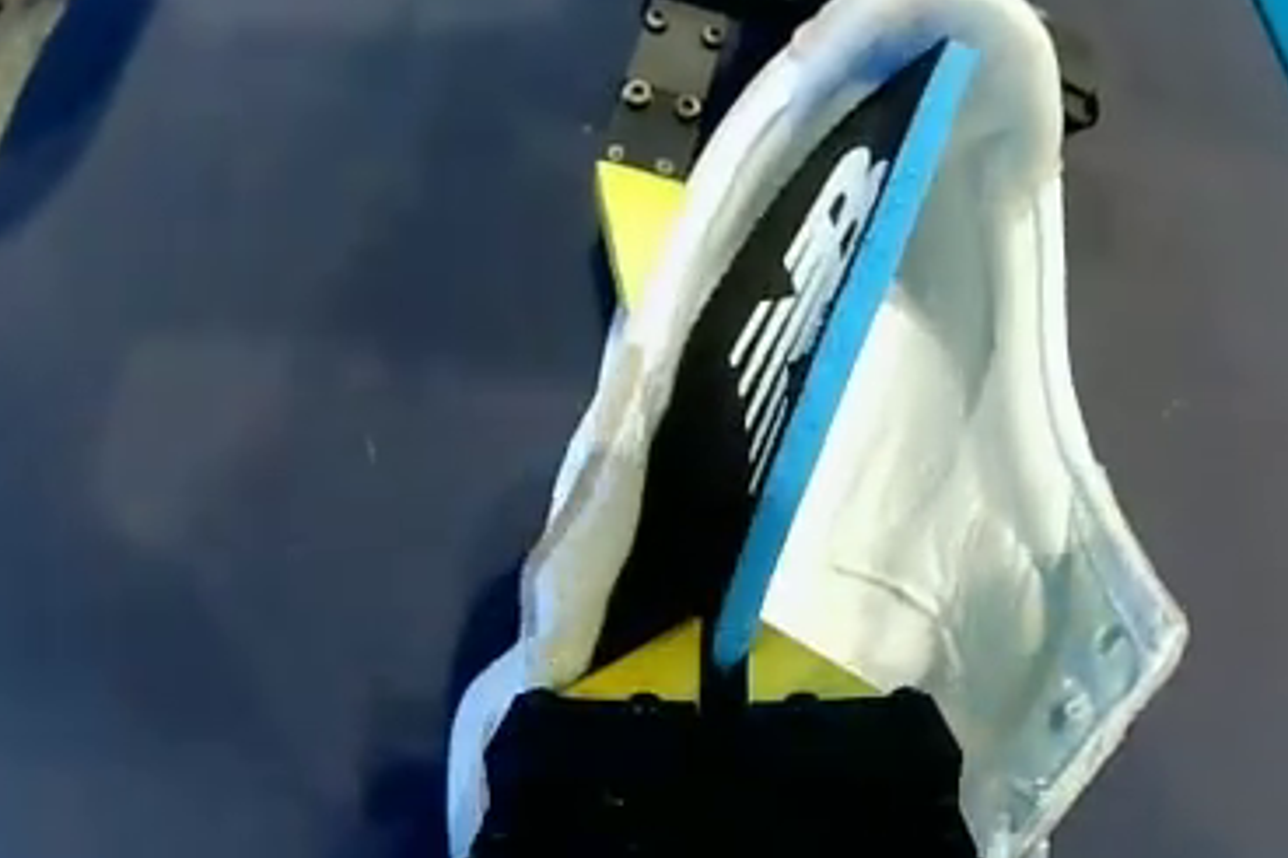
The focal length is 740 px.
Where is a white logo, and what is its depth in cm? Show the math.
Position in the image: (785, 327)
Opposite edges: (746, 414), (857, 149)
Span in the image = √((857 - 746)² + (414 - 149)²) = 287 px
True span ≈ 4.5 cm
Distance from the camera = focal length · true span / span in the image = 740 · 4.5 / 287 = 11.6 cm
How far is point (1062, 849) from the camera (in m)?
0.178
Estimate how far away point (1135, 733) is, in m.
0.192
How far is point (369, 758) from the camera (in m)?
0.162
